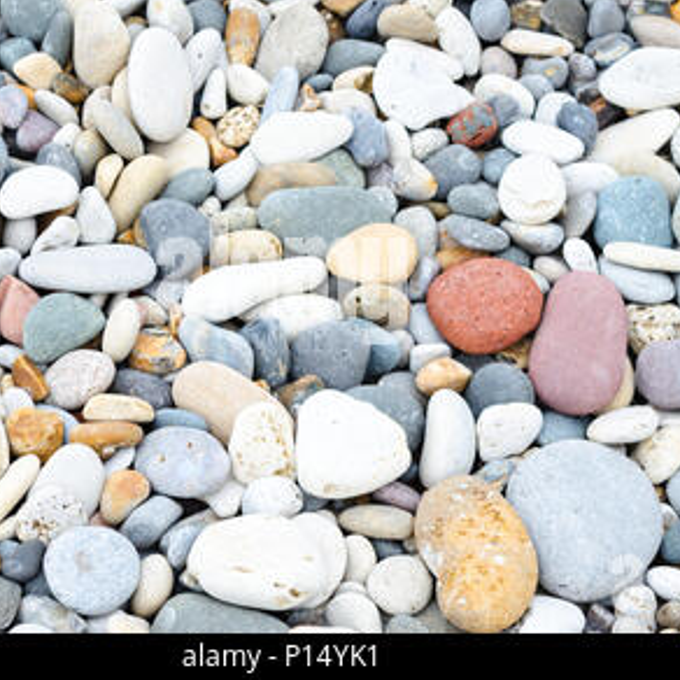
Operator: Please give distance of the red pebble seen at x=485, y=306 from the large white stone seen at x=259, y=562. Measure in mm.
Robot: 158 millimetres
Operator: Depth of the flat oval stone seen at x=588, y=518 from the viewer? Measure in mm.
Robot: 649 millimetres
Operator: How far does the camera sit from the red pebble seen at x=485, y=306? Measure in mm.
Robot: 704 millimetres
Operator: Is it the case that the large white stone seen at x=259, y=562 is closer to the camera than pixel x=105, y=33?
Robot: Yep
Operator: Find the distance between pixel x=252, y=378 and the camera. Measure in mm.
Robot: 705 millimetres
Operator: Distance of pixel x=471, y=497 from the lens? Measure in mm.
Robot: 652 millimetres
